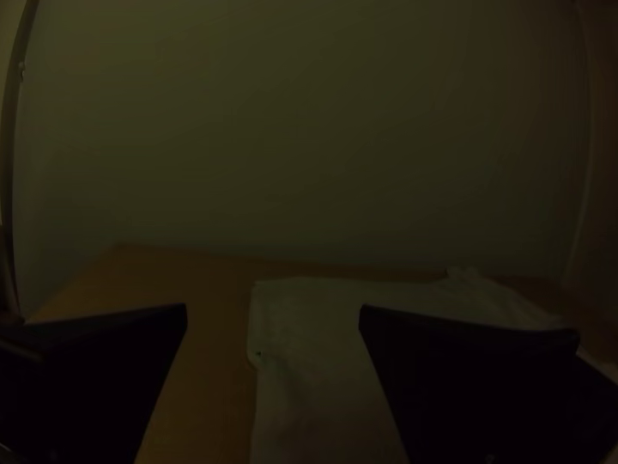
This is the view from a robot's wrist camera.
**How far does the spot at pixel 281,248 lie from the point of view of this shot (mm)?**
600 millimetres.

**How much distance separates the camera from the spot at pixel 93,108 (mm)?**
434 millimetres.

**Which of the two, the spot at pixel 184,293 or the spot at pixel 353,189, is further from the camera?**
The spot at pixel 353,189.

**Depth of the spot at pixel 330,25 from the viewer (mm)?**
466 millimetres.

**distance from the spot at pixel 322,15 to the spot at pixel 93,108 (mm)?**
485 millimetres.

